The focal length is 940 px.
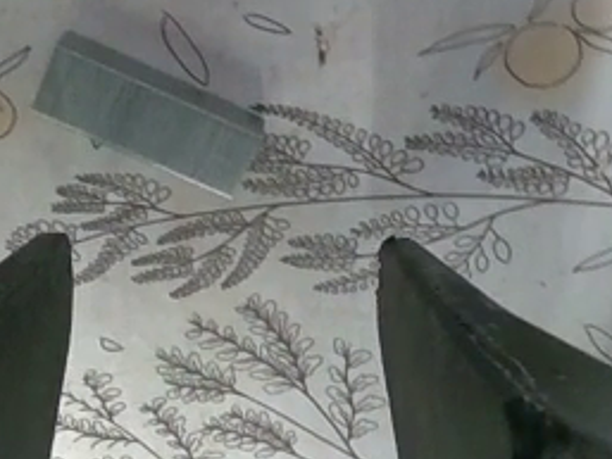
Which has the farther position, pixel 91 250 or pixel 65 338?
pixel 91 250

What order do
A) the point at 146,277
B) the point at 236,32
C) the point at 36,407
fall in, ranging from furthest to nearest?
the point at 146,277 > the point at 236,32 > the point at 36,407

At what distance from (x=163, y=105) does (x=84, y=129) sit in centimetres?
1.4

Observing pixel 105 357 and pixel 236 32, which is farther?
pixel 105 357

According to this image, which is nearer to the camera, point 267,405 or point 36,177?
point 36,177

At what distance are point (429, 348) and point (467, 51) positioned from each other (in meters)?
0.054

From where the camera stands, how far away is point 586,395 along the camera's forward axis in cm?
8.7

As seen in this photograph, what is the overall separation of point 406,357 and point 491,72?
0.161 ft

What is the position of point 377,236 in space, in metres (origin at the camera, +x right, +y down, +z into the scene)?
(0.012, 0.001, 0.161)

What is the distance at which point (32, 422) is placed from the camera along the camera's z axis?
0.118 metres

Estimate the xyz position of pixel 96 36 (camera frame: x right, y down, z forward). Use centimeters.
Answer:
(-3.3, -3.0, 14.3)

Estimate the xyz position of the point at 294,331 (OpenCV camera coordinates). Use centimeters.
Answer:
(-0.2, 1.8, 17.0)

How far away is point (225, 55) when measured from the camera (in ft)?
0.476

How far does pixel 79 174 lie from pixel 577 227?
0.084 m

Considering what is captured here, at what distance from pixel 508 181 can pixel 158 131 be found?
58 mm

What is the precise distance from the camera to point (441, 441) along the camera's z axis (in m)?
0.106

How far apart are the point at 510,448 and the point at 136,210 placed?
9.2 centimetres

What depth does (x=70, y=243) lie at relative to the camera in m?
0.148

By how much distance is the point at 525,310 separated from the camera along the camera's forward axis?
6.60 inches

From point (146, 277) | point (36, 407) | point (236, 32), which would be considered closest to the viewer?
point (36, 407)

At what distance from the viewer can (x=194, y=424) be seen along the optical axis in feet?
0.590

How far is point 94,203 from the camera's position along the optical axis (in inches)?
6.19

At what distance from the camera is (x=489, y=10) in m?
0.142
